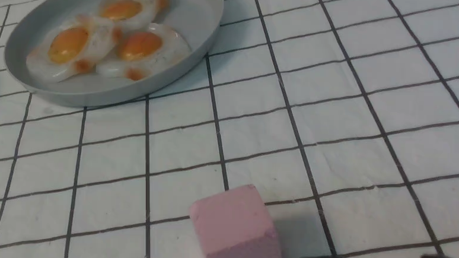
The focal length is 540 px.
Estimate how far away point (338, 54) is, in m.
0.380
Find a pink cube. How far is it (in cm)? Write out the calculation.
Pixel: (237, 238)
Edges: (202, 250), (274, 226)
Span in the image = sqrt((274 - 202)^2 + (250 - 226)^2) = 76 px
Physical span: about 3.5 cm
Distance = focal length * physical span / span in the image = 540 * 3.5 / 76 = 24.9 cm
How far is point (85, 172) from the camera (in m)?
0.352
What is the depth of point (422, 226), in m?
0.270
